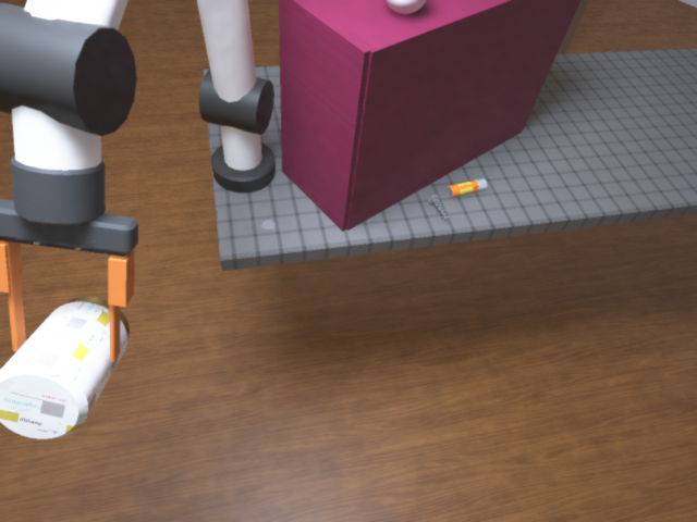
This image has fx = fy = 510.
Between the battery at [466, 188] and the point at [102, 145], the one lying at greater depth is the point at [102, 145].
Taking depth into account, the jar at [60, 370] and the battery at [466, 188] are 0.68 meters apart.
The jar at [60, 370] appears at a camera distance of 0.44 meters.
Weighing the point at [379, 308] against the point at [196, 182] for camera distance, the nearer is the point at [379, 308].
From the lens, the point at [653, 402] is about 1.44 meters away.
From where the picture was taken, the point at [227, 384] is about 1.36 meters away.
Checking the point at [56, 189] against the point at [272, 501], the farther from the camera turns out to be the point at [272, 501].
